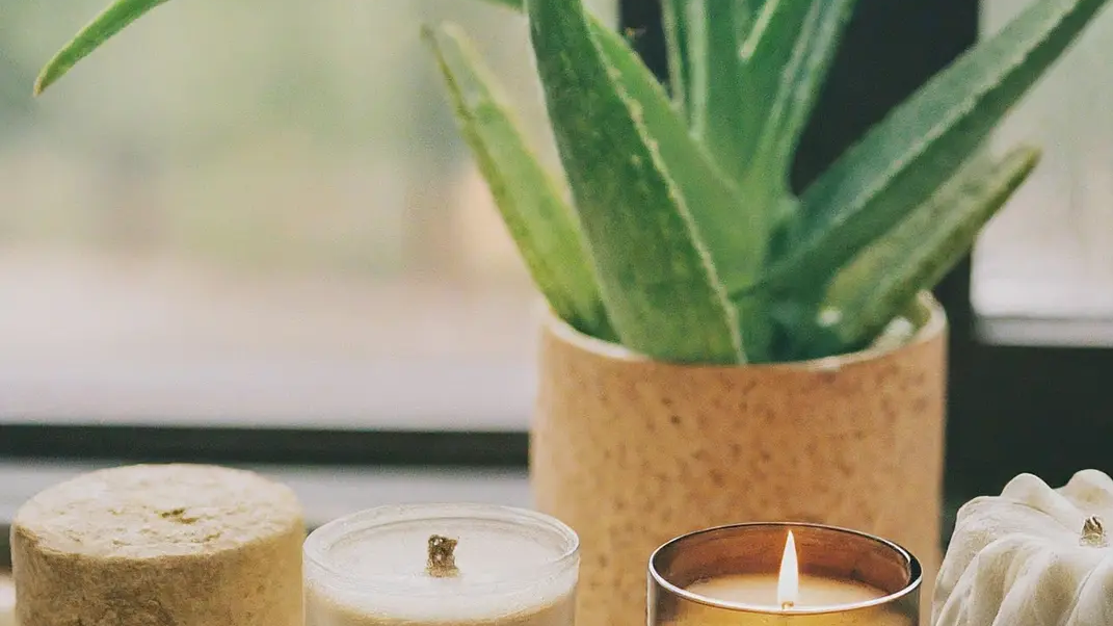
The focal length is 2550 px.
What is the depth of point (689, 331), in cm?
79.3
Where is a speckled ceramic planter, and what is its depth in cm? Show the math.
Location: (726, 465)
Edge pixels: (542, 510), (942, 410)
Size in pixels = sqrt((942 - 542)^2 + (510 - 410)^2) = 412 px
Real size: about 13.0 cm
Depth = focal length * real size / size in pixels = 2550 * 13.0 / 412 = 80.5 cm
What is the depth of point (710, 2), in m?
0.825
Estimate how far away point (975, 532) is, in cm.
73.7
